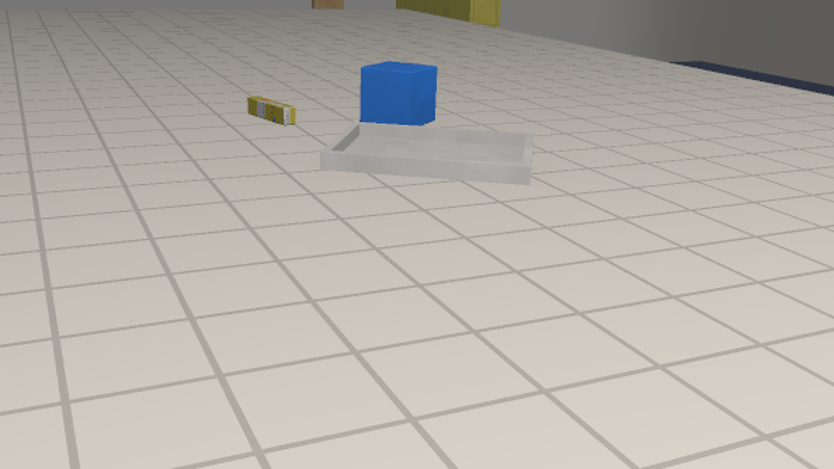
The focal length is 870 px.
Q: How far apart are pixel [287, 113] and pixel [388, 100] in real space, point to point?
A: 3.2 inches
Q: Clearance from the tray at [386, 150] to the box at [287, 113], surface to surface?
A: 2.4 inches
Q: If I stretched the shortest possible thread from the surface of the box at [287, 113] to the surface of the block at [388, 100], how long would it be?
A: 2.0 inches
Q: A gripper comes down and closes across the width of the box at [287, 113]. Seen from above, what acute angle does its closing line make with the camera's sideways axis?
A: 42 deg
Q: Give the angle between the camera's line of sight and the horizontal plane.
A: 19 deg
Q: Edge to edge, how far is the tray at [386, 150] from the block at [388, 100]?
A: 1.5 inches
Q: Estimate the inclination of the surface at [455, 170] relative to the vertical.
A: 0 deg
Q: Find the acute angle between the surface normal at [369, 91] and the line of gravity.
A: 90 deg
